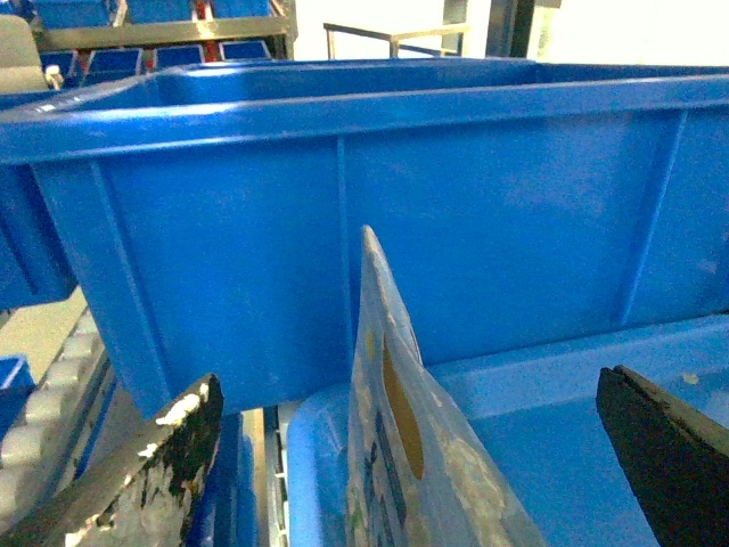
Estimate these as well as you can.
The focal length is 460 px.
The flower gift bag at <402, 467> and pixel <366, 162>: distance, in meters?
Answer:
0.15 m.
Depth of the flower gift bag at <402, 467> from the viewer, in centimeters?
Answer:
12 cm.
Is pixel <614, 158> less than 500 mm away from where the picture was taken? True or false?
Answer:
True.
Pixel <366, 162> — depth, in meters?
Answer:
0.22 m.
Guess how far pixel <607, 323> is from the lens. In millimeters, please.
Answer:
324 mm.
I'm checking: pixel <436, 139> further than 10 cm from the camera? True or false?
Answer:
True.
